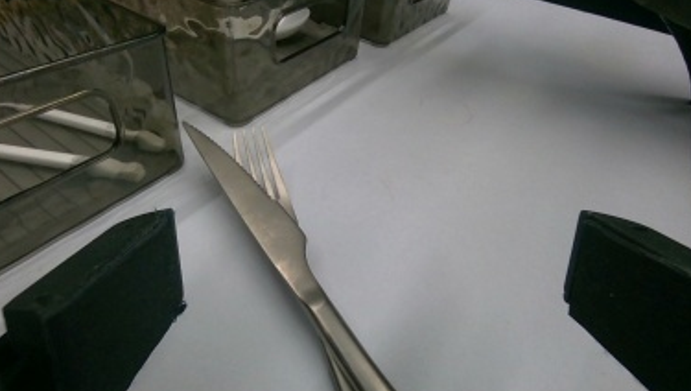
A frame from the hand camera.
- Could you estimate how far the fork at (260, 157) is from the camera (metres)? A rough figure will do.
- I'd estimate 0.24m.
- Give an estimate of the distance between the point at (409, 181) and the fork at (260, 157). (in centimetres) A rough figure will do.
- Roughly 9cm in a straight line.
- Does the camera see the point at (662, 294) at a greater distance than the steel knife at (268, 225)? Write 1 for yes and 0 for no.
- 0
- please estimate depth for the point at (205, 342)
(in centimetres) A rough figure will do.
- Around 16cm.
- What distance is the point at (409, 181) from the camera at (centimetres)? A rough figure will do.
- Approximately 24cm.
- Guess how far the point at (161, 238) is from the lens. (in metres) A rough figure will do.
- Somewhere near 0.08m.
